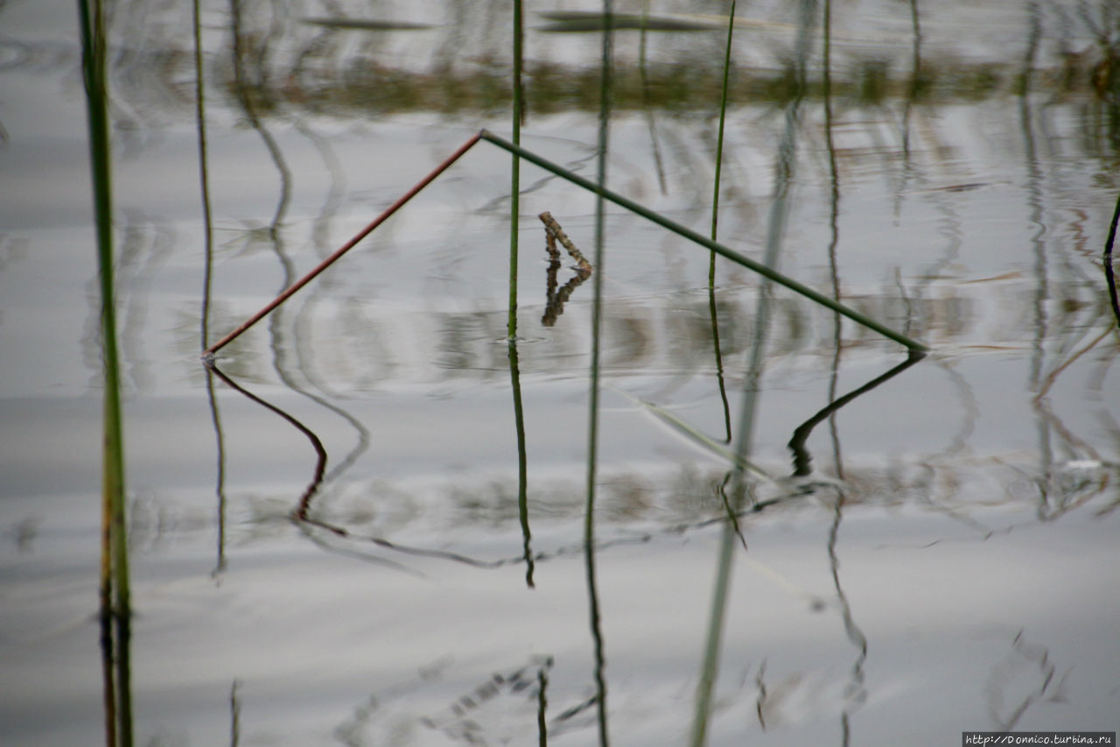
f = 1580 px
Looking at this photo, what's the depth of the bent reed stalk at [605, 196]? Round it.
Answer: 0.96 meters.
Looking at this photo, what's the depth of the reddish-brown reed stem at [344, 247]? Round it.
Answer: 1.17 meters.
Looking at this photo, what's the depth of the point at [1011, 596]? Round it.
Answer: 0.98 meters.
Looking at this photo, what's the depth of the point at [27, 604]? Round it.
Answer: 0.96 meters.
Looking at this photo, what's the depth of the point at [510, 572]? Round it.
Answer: 1.00 meters.
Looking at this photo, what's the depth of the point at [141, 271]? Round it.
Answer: 1.39 meters.
